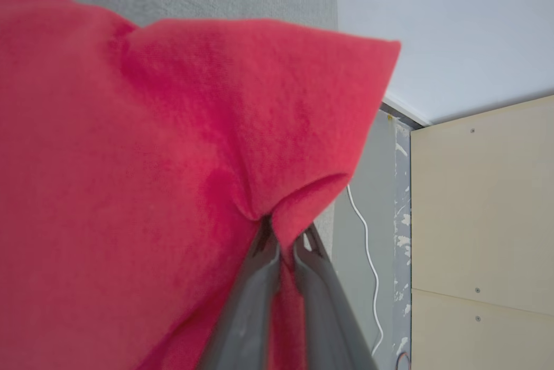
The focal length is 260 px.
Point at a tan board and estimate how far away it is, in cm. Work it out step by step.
Location: (521, 189)
Opposite edges: (522, 104), (522, 309)
Span in pixels = 309 − 104 = 205 px
Real span ≈ 58.6 cm
Depth = focal length × real span / span in pixels = 260 × 58.6 / 205 = 74.3 cm
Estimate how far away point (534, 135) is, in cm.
70.0
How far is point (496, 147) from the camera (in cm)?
77.6
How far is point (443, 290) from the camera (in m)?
0.88
